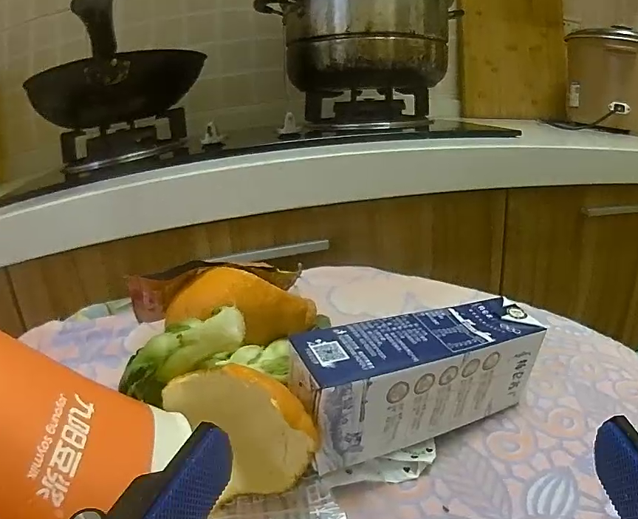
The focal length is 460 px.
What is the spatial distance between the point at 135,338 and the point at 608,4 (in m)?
1.425

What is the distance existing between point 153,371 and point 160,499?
0.133m

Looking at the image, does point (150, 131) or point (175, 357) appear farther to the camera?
point (150, 131)

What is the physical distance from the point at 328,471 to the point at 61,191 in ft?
1.403

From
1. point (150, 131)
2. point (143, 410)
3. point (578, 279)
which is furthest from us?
point (150, 131)

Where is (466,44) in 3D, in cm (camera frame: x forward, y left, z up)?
(95.9, -32.6, 52.3)

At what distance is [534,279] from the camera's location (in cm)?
56.3

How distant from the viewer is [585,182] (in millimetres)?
516

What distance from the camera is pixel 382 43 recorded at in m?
0.620

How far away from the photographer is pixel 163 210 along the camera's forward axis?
430 mm

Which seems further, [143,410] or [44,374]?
[143,410]

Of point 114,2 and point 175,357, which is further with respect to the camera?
point 114,2

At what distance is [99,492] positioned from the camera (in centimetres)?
12.5

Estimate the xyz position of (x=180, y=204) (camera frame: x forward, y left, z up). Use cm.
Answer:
(43.2, 13.8, 5.5)

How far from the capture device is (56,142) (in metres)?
0.874

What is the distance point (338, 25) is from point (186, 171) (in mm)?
346

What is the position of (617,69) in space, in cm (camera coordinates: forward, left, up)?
(73.2, -59.0, 41.6)

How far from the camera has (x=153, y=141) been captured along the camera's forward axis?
0.688m

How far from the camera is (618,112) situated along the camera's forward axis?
29.49 inches

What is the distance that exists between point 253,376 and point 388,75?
60.3 cm

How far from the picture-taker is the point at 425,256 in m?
0.517

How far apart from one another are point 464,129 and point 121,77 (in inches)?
18.60

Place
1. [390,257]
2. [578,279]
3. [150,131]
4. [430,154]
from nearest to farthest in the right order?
[430,154], [390,257], [578,279], [150,131]
